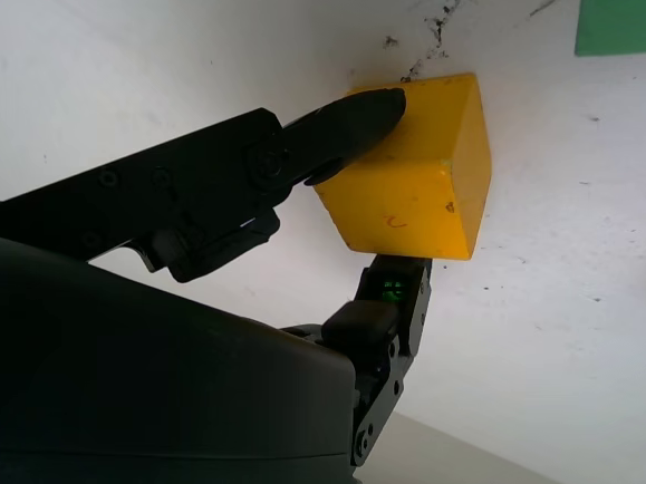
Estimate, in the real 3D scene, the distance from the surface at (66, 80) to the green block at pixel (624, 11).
254 millimeters
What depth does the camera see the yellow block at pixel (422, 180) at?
131 millimeters
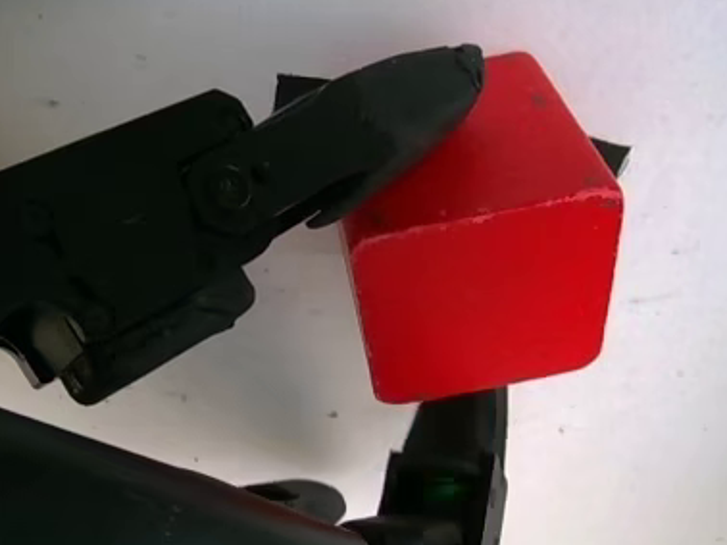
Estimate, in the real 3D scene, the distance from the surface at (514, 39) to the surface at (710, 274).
100 millimeters
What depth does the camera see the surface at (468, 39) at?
158 millimeters
